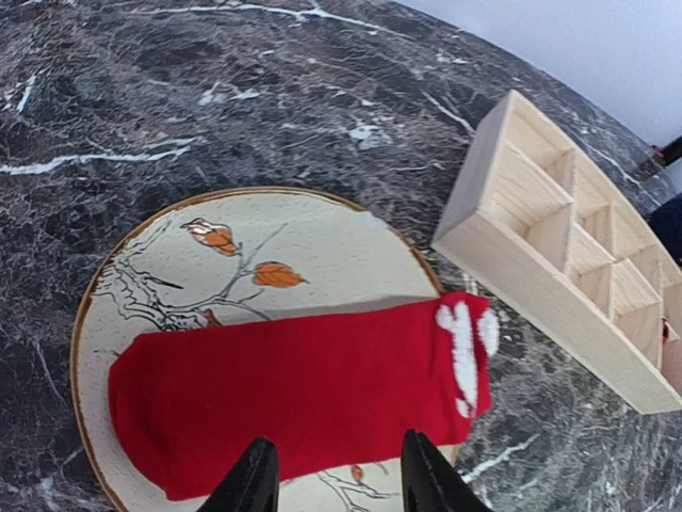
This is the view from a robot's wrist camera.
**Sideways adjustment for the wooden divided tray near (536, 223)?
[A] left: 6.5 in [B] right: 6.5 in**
B

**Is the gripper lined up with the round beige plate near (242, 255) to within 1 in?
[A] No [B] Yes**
A

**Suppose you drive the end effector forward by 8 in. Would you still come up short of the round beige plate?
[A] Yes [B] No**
B

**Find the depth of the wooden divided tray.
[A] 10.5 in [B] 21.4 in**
A

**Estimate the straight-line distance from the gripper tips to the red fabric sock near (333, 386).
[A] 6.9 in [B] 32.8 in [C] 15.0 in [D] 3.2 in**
D

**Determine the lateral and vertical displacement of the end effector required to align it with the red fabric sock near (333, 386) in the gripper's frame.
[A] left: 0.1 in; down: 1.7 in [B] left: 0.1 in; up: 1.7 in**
A

